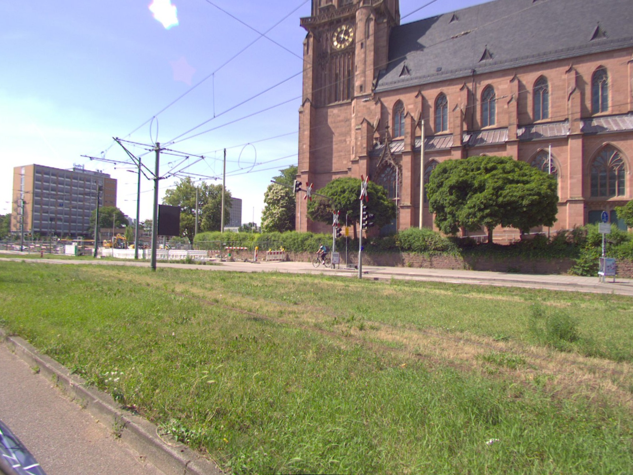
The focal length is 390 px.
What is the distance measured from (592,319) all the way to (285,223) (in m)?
65.3

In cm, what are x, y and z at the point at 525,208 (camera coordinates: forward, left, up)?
(2459, -1292, 175)

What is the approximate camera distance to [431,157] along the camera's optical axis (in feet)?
138

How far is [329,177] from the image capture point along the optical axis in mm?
53664

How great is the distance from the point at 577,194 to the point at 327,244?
22331 mm

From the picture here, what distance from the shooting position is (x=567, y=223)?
35.7 m

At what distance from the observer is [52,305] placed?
875 centimetres

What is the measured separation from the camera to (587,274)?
2388cm

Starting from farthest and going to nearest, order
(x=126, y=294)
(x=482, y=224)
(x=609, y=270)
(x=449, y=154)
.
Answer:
1. (x=449, y=154)
2. (x=482, y=224)
3. (x=609, y=270)
4. (x=126, y=294)

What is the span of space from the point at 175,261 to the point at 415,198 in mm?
25437

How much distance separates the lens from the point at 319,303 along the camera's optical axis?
11.2m

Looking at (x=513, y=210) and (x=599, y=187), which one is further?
(x=599, y=187)

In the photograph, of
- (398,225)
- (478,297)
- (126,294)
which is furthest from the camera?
(398,225)

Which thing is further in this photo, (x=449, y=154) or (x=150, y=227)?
(x=449, y=154)

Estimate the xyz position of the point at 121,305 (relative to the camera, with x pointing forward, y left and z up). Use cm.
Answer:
(966, 481, -164)

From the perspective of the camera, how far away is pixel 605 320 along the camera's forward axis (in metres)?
9.29

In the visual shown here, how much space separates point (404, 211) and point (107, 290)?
33.0m

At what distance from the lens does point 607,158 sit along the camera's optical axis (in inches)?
1380

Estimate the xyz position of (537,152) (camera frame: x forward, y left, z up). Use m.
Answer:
(37.43, -20.80, 7.79)

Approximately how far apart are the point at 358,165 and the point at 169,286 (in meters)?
32.2

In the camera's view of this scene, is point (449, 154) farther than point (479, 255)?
Yes

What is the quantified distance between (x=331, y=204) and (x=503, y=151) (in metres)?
20.1

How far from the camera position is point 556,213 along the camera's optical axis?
25.6m
